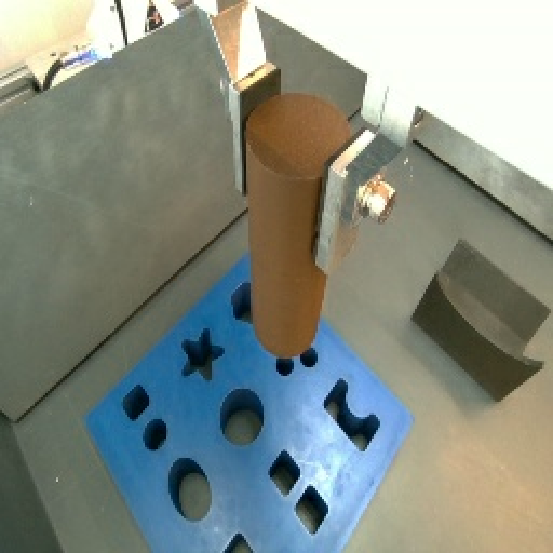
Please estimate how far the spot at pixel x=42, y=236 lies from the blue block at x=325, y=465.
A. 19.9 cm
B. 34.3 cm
B.
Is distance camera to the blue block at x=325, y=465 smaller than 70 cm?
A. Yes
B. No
A.
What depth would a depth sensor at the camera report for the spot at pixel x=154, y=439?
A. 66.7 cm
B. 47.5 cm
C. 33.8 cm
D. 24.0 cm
C.
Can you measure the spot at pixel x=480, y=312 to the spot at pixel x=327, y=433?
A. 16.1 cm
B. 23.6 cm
B.
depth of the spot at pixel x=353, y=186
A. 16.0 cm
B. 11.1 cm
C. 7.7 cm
B.
